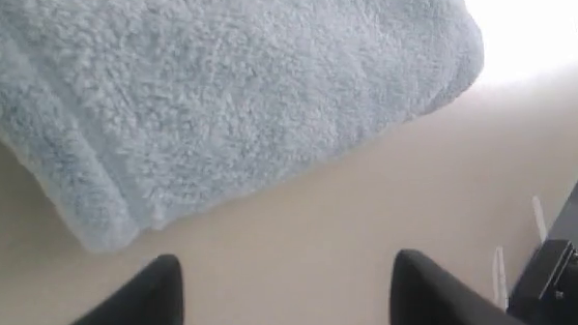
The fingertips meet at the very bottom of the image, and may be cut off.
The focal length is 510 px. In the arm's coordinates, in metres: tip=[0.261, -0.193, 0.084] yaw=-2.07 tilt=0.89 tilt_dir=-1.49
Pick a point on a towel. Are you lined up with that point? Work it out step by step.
Towel: pixel (206, 76)
Going straight down, the gripper lands at: (98, 277)
Offset right in the picture ~ 0.009 m
Offset up in the picture ~ 0.069 m
Picture right, in the arm's axes = (cos(yaw), sin(yaw)) = (cos(-2.07), sin(-2.07)) = (-0.479, -0.878)
Picture up, in the arm's axes = (-sin(yaw), cos(yaw)) = (0.878, -0.479)
Move = offset right * picture right + offset up * picture up = 0.009 * (-0.479, -0.878) + 0.069 * (0.878, -0.479) = (0.056, -0.041) m
Target = tip + move = (0.261, -0.193) + (0.056, -0.041) = (0.317, -0.234) m
Distance to move = sqrt(0.056**2 + (-0.041)**2) = 0.069 m
Lined up (within 0.02 m)? 0.069 >= 0.02, so no
